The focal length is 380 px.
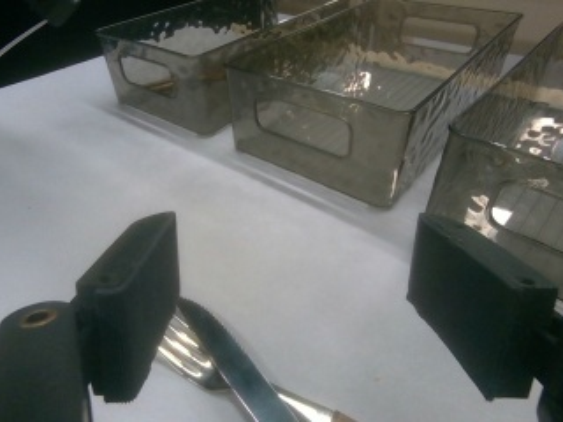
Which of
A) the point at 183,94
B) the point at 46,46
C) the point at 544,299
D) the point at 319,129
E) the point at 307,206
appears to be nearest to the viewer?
the point at 544,299

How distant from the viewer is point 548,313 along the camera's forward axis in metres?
0.071

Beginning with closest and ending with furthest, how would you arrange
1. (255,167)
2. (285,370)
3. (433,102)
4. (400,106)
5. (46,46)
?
(285,370) < (433,102) < (255,167) < (400,106) < (46,46)

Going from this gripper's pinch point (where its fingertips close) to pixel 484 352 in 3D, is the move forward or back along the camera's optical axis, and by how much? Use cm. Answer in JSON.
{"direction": "back", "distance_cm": 3.4}

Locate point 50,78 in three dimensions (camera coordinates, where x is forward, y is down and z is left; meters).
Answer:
(0.475, -0.172, 0.299)

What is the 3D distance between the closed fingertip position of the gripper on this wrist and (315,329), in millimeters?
110

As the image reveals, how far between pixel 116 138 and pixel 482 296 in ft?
1.171

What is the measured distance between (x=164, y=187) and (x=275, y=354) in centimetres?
16.8

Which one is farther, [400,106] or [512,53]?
[512,53]

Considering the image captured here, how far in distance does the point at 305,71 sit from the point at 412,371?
31.0 cm

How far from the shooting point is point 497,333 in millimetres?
76

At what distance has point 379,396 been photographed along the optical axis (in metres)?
0.179

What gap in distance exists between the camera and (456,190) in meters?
0.220

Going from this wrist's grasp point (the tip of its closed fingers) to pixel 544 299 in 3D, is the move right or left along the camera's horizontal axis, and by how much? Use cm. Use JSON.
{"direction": "right", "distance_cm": 4.4}

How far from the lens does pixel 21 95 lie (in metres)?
0.437

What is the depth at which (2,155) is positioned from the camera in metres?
0.340

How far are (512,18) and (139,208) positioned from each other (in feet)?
1.281

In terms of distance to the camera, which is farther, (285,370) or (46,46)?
(46,46)

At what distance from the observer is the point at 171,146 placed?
1.138 feet

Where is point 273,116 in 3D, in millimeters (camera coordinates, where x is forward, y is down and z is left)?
(293, -72, 6)

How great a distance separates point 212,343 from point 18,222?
0.191 metres

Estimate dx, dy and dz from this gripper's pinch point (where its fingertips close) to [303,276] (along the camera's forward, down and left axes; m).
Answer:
(0.120, 0.033, -0.011)

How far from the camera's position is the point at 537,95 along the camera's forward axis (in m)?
0.394

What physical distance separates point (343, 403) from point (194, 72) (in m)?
0.268

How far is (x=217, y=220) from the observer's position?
0.271 metres

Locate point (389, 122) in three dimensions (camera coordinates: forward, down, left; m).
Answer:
(0.232, -0.053, -0.064)

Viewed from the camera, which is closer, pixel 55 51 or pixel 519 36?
pixel 519 36
